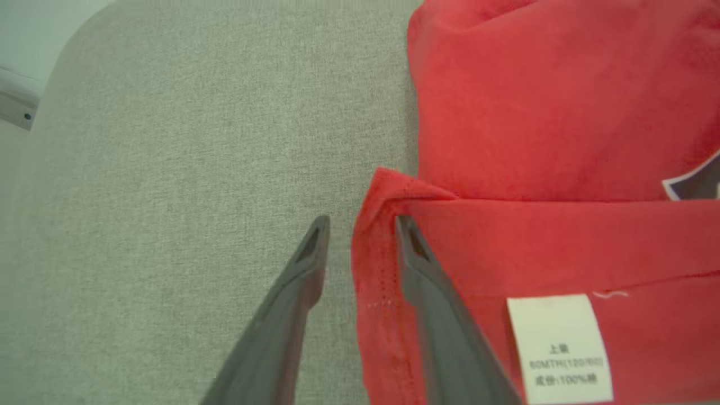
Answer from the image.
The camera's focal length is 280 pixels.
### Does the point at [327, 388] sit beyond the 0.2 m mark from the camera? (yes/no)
no

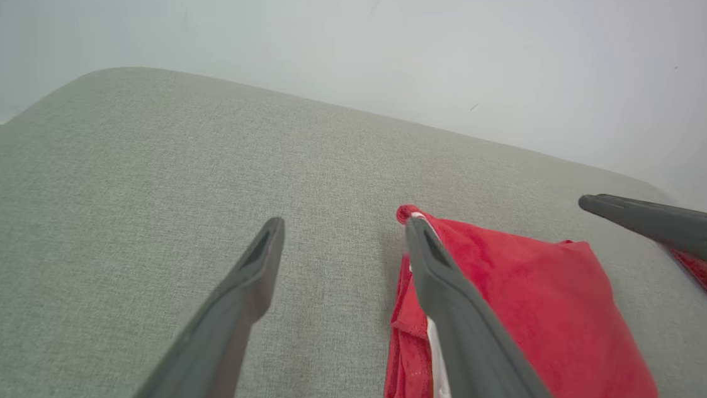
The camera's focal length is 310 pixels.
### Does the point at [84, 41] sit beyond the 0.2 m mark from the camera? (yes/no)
yes

